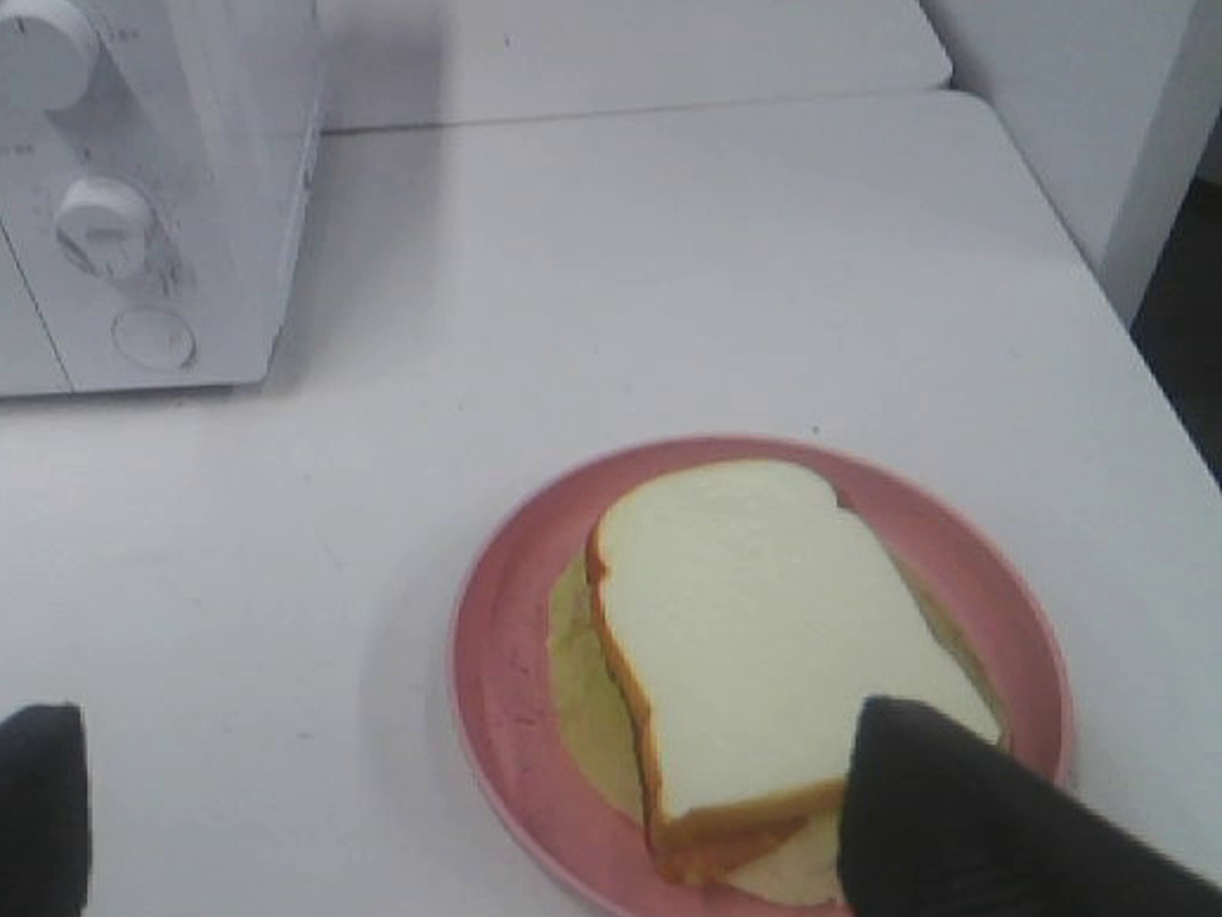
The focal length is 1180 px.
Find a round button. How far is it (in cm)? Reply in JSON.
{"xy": [152, 336], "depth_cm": 53.3}
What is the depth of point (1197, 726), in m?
0.414
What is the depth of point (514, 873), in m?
0.396
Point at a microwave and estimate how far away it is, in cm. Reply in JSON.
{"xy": [5, 176], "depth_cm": 47.4}
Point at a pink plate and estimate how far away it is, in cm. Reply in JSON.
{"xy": [537, 785], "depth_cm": 40.6}
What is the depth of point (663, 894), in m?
0.375
